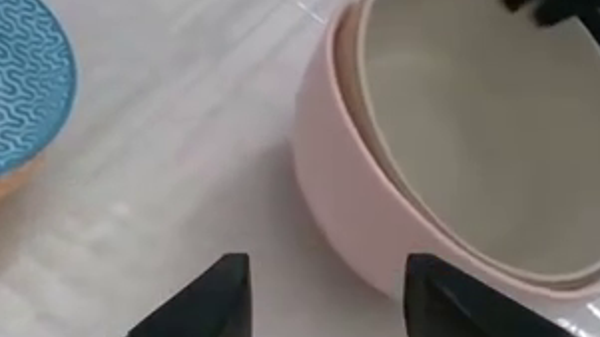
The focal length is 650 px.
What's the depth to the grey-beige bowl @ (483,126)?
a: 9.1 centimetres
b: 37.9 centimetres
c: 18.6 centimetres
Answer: b
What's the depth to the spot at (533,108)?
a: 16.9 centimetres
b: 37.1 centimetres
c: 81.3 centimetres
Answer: b
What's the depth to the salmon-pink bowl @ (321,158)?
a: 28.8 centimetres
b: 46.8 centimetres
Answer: a
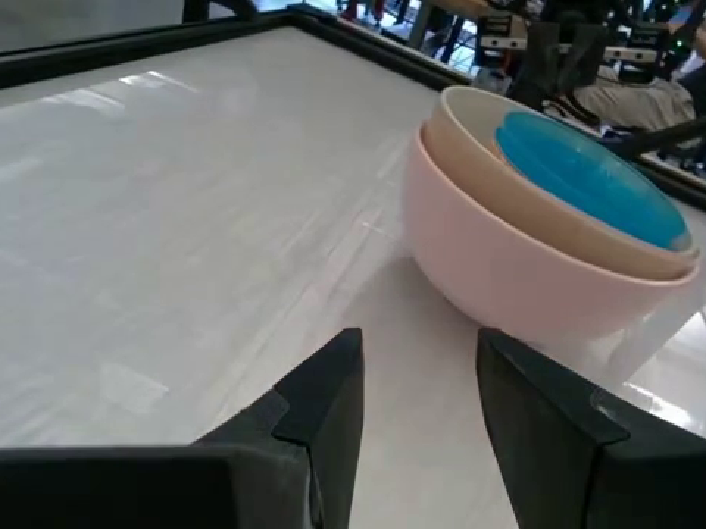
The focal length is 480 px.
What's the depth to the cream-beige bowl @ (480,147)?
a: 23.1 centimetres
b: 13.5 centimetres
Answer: a
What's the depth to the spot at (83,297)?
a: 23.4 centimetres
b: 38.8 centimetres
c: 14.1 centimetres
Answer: a
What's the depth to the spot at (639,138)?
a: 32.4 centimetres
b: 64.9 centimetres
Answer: b
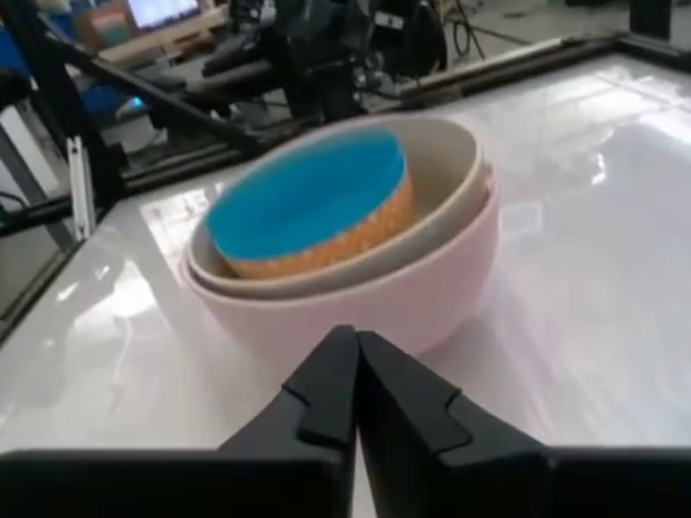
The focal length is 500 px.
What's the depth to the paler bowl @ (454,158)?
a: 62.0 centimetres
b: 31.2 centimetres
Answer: b
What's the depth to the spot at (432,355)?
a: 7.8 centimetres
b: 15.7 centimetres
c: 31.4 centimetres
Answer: c
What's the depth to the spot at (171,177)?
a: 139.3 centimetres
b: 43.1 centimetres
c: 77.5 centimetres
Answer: c
